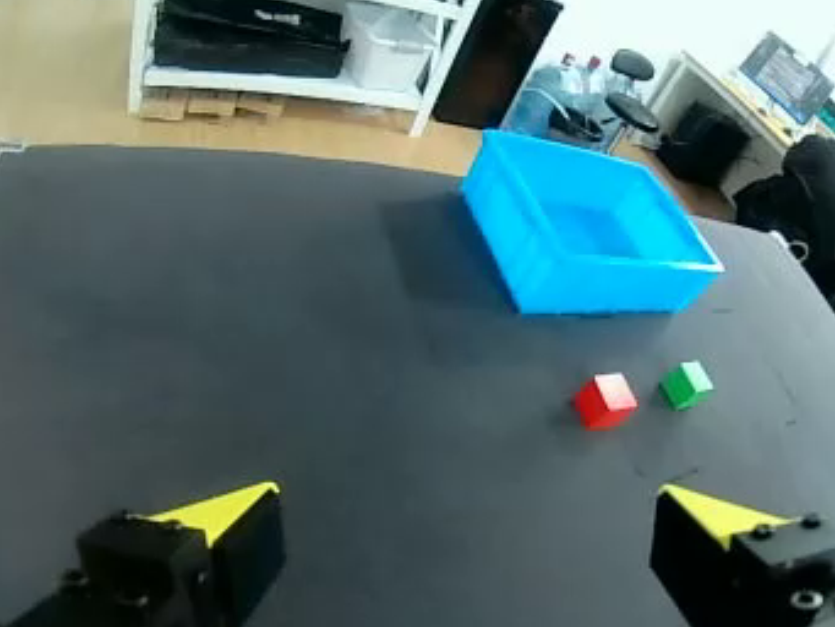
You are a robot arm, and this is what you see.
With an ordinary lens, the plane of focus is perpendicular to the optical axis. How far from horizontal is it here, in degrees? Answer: 44 degrees
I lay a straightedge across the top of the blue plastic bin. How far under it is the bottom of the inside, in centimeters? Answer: 6.6 cm
